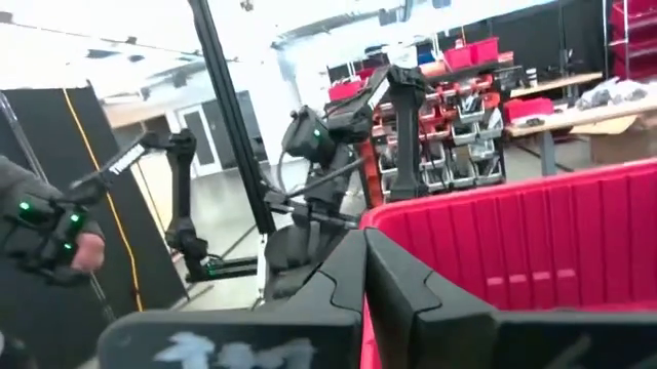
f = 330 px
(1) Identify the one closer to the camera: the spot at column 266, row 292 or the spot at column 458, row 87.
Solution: the spot at column 266, row 292
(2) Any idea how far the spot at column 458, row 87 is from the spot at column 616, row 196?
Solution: about 201.1 centimeters
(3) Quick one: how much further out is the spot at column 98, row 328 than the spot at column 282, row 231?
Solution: about 141.0 centimeters
